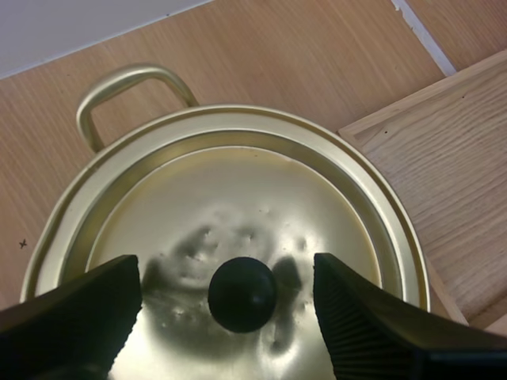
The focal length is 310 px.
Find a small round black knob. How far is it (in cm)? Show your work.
Location: (242, 294)
Edges: (242, 257), (242, 332)
Span in pixels = 332 − 257 = 75 px
Real span ≈ 2.6 cm
Distance = focal length × real span ÷ span in pixels = 310 × 2.6 ÷ 75 = 10.7 cm
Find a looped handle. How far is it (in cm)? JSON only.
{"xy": [124, 79], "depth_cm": 13.0}
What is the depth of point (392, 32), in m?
0.26
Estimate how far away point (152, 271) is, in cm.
13.0
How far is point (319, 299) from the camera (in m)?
0.11
